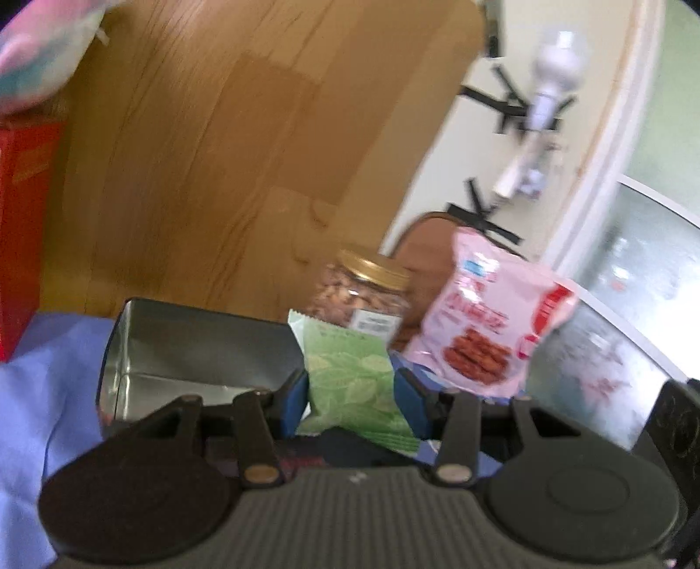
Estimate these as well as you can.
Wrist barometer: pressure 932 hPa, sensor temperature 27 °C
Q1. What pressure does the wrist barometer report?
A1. 932 hPa.

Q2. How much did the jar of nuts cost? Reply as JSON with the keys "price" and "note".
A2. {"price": null, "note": "The photo can't show what the jar cost."}

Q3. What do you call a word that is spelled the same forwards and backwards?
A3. It is called a palindrome.

Q4. How far is the green snack packet near (x=350, y=381) from me, looking through this camera (m)? A rough figure will do.
A4. Approximately 0.15 m

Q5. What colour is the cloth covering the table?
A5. The cloth is blue.

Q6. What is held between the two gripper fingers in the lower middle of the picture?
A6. It is a small sealed packet with a leaf pattern.

